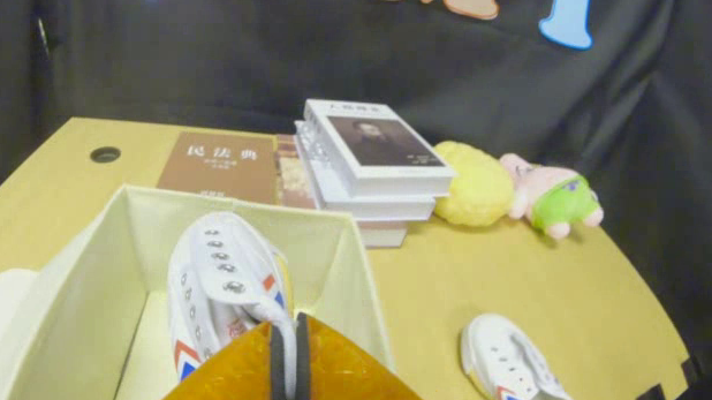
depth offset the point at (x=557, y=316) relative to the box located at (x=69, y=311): 11in
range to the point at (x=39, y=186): 18in
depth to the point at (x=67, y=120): 29in
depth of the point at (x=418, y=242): 22in
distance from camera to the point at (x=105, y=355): 9in
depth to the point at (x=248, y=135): 27in
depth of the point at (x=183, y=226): 11in
